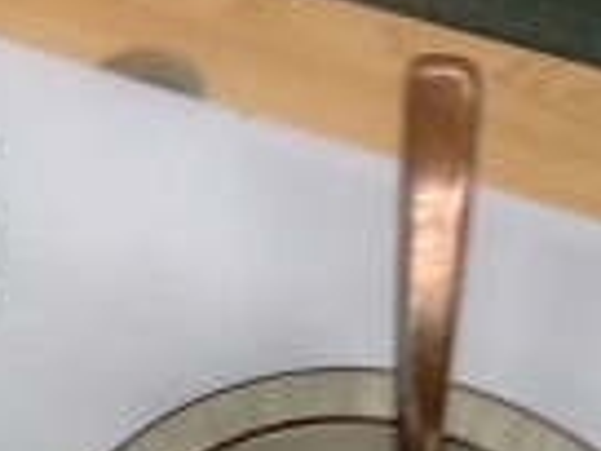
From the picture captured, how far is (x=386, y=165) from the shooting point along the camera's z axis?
13.85 inches

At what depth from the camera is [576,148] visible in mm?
393

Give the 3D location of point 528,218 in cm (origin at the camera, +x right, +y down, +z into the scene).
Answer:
(7.7, -0.3, 34.3)

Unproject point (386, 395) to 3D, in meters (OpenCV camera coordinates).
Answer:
(0.022, 0.044, 0.261)

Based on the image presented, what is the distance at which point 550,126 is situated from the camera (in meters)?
0.398

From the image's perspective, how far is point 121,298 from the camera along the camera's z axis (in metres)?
0.307

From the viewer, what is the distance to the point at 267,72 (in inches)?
15.85

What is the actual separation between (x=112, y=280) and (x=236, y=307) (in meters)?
0.041

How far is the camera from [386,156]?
35.4 cm

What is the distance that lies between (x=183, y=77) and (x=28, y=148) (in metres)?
0.083

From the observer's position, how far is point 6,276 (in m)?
0.308

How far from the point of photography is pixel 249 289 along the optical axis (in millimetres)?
314

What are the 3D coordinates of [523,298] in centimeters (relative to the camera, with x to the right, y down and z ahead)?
(7.1, 2.2, 32.3)

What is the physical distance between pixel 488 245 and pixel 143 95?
0.137 meters

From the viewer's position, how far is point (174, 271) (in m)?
0.315
